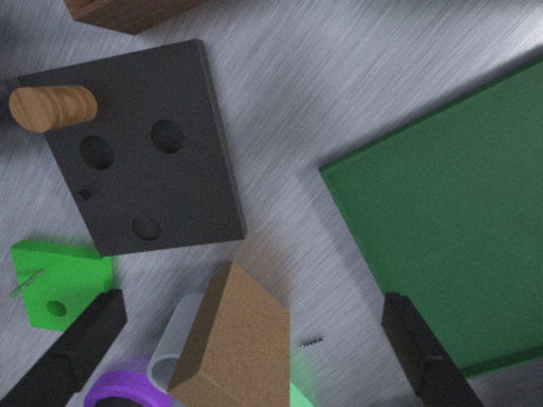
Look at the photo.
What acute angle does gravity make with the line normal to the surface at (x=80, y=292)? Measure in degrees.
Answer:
0
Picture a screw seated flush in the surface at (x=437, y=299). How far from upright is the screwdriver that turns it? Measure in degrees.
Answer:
0
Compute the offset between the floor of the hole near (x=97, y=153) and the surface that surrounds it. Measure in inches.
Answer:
0.4
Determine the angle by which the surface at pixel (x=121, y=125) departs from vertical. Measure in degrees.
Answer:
90
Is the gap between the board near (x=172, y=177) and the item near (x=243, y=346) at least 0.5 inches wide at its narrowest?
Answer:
Yes
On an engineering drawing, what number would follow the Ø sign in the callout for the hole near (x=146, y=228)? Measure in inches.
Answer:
0.9
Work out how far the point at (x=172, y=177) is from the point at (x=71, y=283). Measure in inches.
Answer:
5.6
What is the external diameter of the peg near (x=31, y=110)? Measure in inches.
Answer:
0.9
